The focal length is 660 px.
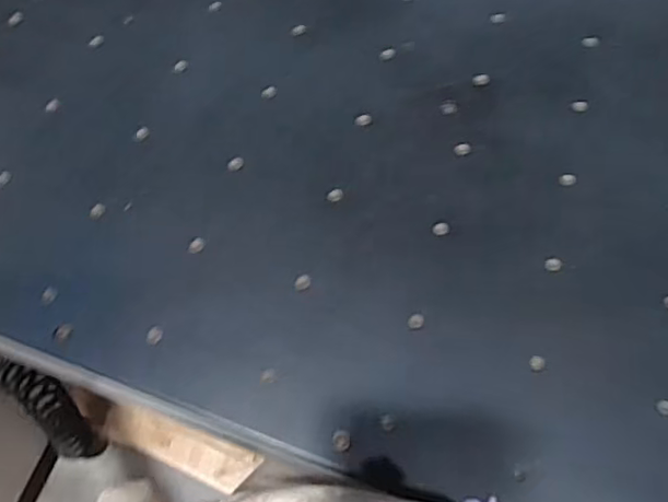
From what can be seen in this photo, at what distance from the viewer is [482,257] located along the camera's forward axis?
491mm

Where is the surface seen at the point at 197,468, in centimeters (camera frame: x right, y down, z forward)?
(-23.9, 37.1, 116.5)

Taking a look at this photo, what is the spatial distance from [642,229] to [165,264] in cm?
35.0

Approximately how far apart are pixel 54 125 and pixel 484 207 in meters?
0.347

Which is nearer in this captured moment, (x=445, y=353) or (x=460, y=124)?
(x=445, y=353)

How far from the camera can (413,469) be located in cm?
42.8

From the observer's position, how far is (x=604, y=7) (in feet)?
1.965

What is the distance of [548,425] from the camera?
1.466ft

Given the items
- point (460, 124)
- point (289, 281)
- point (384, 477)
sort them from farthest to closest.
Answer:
point (460, 124) → point (289, 281) → point (384, 477)

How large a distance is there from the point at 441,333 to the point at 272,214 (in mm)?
146

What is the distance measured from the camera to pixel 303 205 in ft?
1.636

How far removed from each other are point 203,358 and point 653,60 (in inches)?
17.91

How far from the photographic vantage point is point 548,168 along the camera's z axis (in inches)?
20.61

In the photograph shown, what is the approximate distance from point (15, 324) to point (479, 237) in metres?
0.334

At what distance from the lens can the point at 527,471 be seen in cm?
43.3

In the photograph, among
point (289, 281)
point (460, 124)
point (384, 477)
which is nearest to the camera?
point (384, 477)

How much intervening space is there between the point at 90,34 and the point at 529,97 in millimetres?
383

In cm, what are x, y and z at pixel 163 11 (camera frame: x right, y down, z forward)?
(-15.5, -21.7, 56.6)

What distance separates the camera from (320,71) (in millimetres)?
548

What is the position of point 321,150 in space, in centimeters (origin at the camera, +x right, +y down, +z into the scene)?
(-1.0, -8.0, 51.7)

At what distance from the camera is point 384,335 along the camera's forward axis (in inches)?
18.16

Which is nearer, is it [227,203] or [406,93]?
[227,203]

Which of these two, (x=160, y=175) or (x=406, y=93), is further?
(x=406, y=93)
